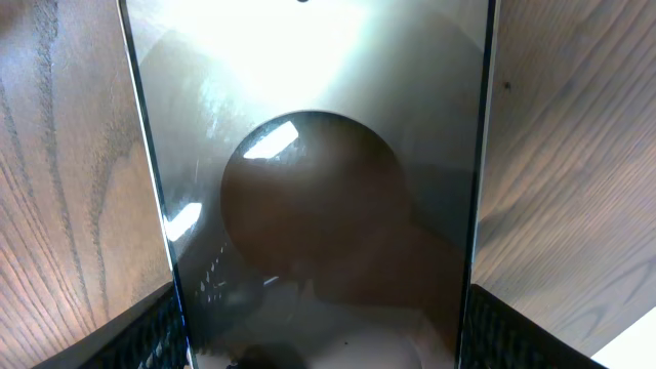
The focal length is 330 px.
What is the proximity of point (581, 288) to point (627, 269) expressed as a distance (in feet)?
0.16

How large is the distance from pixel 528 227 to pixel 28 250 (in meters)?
0.35

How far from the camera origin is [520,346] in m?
0.07

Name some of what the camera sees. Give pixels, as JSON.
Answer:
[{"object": "phone", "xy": [328, 154]}]

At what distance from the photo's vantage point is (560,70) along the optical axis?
18.3cm

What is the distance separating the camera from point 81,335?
25.7cm

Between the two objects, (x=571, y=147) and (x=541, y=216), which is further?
(x=541, y=216)

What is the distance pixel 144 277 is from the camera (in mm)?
228

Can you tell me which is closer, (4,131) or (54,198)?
(4,131)

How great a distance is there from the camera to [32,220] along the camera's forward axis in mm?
185

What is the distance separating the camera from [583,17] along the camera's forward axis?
0.17 m

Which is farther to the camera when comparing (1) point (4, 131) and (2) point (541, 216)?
(2) point (541, 216)

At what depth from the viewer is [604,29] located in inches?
6.80

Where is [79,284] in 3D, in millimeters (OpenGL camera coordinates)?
(-169, -67, -222)

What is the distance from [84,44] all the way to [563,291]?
0.45 m

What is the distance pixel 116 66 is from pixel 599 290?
48.2cm

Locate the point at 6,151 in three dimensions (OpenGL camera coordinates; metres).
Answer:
(-0.156, 0.016, -0.158)

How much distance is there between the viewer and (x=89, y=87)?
0.15m
